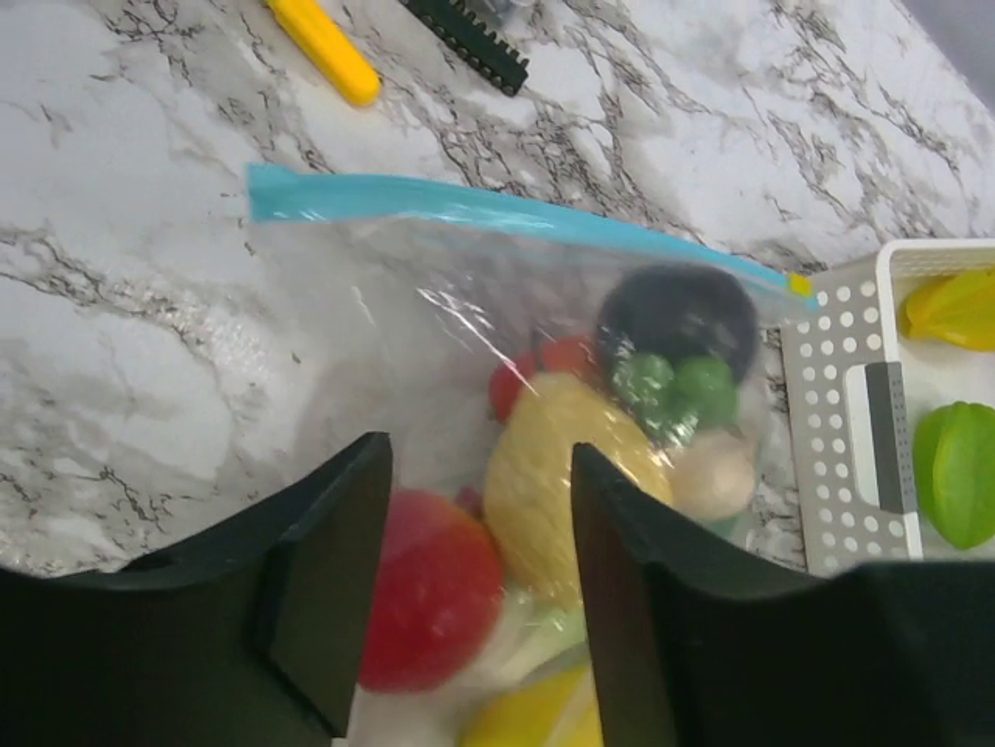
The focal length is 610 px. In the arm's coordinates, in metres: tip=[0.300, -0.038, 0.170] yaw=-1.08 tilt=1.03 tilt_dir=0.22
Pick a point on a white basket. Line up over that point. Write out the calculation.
White basket: pixel (865, 382)
Spot straight below the gripper: (357, 450)
Gap right in the image ≈ 0.256 m
Gap up in the image ≈ 0.034 m
Image right, in the arm's axes = (cos(yaw), sin(yaw)) = (cos(-1.08), sin(-1.08)) = (0.471, -0.882)
Image up, in the arm's axes = (-sin(yaw), cos(yaw)) = (0.882, 0.471)
Move = gap right × image right + gap up × image up = 0.256 × (0.471, -0.882) + 0.034 × (0.882, 0.471) = (0.151, -0.210) m
Target = tip + move = (0.300, -0.038) + (0.151, -0.210) = (0.451, -0.248) m
Length of the move = √(0.151² + (-0.210)²) = 0.259 m
Lined up to begin with (within 0.02 m)? 0.259 ≥ 0.02, so no
